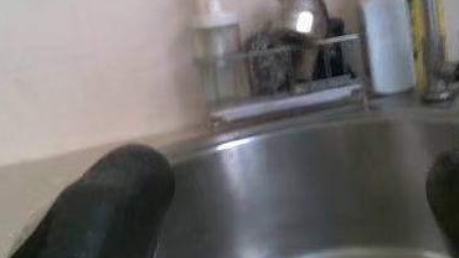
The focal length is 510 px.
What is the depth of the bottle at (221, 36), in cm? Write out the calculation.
Physical span ≈ 5.2 cm
Edge pixels: (195, 40), (239, 34)
Apparent span = sqrt((239 - 195)^2 + (40 - 34)^2) = 44 px
Distance from the camera = focal length * physical span / apparent span = 510 * 5.2 / 44 = 60.3 cm
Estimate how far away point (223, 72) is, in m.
0.593
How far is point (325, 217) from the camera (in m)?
0.570
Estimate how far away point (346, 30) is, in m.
0.635
